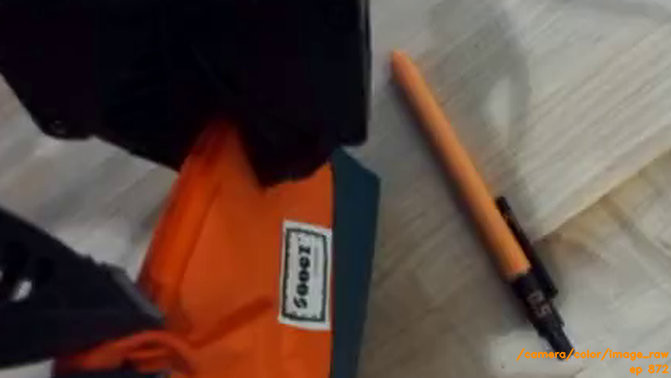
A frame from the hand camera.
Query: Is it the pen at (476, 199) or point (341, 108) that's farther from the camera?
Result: The pen at (476, 199)
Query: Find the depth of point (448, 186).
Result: 9.4 in
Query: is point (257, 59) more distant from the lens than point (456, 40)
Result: No
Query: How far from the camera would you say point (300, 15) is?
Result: 4.9 in
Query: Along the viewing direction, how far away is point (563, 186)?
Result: 8.7 in
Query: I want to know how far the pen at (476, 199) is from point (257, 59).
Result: 4.7 in
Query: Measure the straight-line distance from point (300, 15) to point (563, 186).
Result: 5.6 in
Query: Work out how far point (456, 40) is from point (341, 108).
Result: 4.9 in
